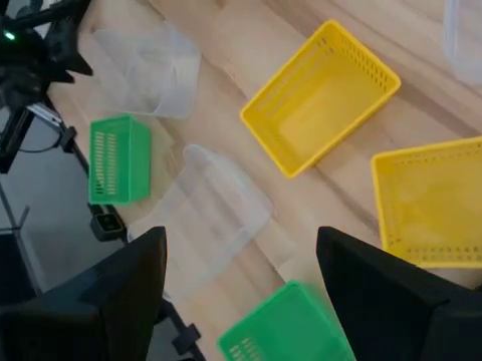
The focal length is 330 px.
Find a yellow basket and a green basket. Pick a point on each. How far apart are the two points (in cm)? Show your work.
Yellow basket: pixel (457, 195), depth ~ 33.1 cm
Green basket: pixel (121, 136), depth ~ 62.4 cm
Offset in the image plane ~ 44.1 cm
Depth offset = 62.4 - 33.1 = 29.3 cm
Total distance = sqrt(offset in the image plane**2 + depth offset**2) = sqrt(44.1**2 + 29.3**2) = 52.9 cm
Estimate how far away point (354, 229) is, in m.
0.391
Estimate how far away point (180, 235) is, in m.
0.547
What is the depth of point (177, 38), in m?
0.562
